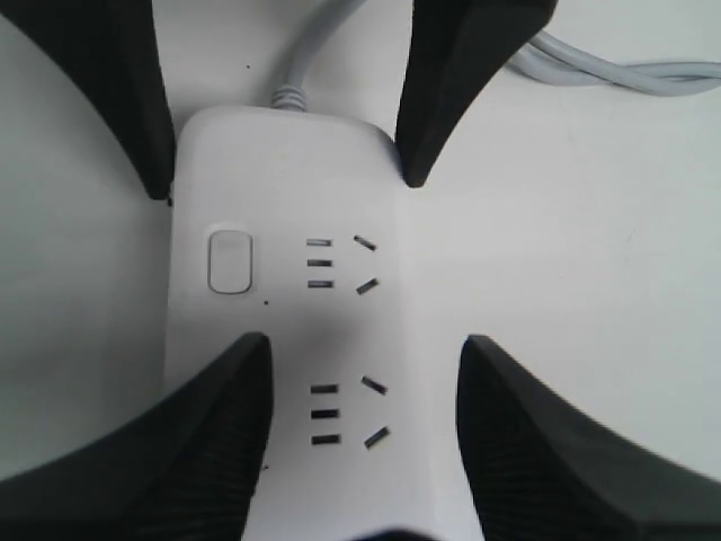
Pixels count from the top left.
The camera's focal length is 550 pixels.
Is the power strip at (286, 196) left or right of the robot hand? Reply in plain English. The power strip at (286, 196) lies to the gripper's left.
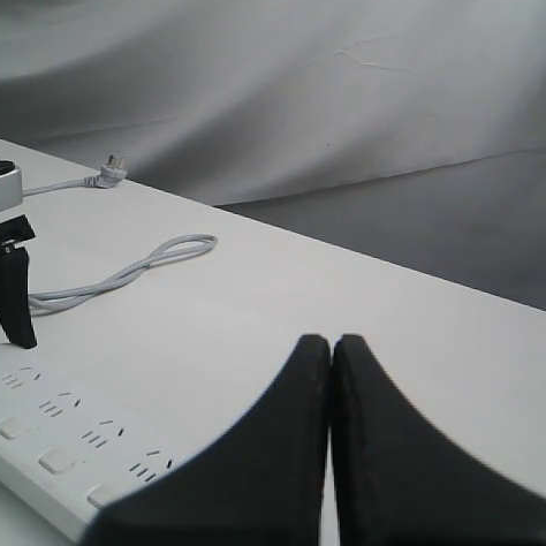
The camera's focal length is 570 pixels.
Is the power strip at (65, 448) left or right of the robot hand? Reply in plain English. The power strip at (65, 448) lies to the gripper's left.
